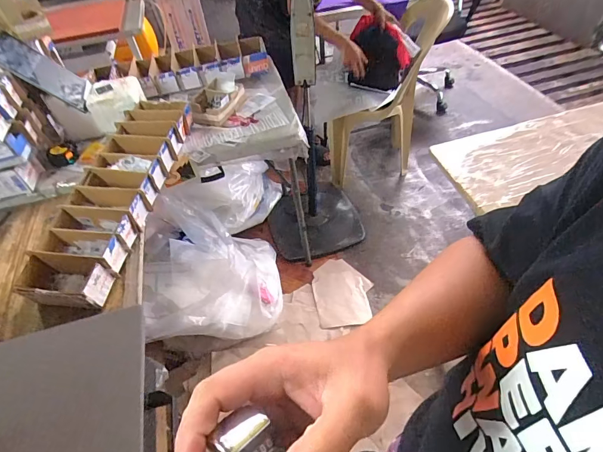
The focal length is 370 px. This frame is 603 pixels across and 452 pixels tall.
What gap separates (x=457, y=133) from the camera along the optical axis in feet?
7.993

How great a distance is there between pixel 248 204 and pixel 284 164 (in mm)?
493

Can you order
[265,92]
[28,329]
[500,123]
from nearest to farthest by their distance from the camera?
[28,329] < [265,92] < [500,123]

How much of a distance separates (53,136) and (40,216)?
0.373 metres

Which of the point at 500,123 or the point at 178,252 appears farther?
the point at 500,123

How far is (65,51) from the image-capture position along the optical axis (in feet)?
5.428

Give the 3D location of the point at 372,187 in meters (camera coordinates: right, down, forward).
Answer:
(0.408, -0.221, 2.105)

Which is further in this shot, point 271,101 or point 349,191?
point 349,191

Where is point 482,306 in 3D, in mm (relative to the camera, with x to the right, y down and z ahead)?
(155, 69, 314)

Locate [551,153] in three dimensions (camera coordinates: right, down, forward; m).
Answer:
(0.578, -0.167, 0.846)

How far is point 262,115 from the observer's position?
3.883 ft

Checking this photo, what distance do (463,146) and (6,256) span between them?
113.9 cm

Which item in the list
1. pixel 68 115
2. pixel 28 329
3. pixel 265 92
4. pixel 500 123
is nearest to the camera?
pixel 28 329

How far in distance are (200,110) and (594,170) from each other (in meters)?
1.097

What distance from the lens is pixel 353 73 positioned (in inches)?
71.88

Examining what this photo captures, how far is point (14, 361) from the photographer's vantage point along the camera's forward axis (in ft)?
1.824

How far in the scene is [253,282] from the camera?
131.6 centimetres

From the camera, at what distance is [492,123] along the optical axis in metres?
2.477

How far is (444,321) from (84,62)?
78.78 inches

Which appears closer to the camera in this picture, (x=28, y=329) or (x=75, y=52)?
(x=28, y=329)

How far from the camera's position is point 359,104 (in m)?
1.711

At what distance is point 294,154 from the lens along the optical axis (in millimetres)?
1147

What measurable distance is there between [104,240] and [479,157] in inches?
34.60
